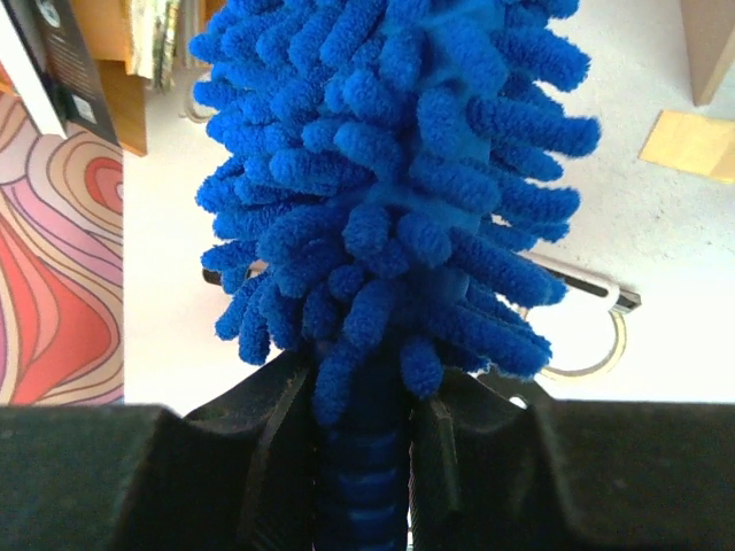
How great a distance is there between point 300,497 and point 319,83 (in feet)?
0.280

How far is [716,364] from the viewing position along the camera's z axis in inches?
14.38

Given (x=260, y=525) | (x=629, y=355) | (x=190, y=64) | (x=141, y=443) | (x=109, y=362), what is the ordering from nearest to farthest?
(x=141, y=443) → (x=260, y=525) → (x=629, y=355) → (x=190, y=64) → (x=109, y=362)

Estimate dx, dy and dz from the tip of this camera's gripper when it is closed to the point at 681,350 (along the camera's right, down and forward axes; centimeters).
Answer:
(26.6, 4.6, 22.7)

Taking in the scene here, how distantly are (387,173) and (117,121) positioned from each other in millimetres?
706

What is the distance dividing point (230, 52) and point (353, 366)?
8.0 centimetres

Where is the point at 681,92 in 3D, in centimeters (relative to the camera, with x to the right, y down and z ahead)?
(29.2, -17.0, 41.5)

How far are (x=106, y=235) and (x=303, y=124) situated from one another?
745 mm

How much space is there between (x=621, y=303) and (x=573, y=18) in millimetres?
307

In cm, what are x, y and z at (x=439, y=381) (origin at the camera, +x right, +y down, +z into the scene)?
(1.4, 2.2, 9.1)

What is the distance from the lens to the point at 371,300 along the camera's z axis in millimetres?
95

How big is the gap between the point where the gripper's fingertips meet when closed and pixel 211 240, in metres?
0.507

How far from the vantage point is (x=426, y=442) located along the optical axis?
0.087 meters

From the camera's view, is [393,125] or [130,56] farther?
[130,56]

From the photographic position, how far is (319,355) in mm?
107

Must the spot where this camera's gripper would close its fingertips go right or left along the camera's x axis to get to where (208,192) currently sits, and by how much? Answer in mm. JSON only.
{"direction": "left", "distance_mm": 38}

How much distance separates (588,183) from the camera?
0.432 meters

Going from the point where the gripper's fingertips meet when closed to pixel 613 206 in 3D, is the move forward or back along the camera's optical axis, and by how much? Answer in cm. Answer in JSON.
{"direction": "forward", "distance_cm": 27.0}

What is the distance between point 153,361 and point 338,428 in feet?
1.916

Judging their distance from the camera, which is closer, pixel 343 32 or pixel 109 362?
pixel 343 32

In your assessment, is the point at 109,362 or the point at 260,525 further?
the point at 109,362

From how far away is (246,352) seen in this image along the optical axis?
0.113 metres

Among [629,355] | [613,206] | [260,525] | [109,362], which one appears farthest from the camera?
[109,362]

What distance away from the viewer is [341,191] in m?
0.101

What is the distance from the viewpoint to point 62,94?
1.702 ft

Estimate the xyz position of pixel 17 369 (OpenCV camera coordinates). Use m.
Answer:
(-0.439, 0.118, 0.559)

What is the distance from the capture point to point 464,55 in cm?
8.8
